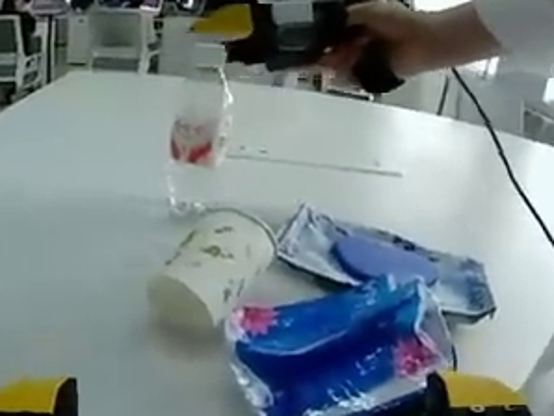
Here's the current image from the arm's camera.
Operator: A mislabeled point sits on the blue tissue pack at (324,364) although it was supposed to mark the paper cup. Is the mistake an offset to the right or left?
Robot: right
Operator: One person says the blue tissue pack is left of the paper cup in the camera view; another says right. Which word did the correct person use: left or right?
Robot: right
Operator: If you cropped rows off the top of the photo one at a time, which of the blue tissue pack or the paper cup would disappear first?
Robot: the paper cup
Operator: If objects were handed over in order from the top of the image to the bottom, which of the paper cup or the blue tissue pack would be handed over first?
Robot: the paper cup
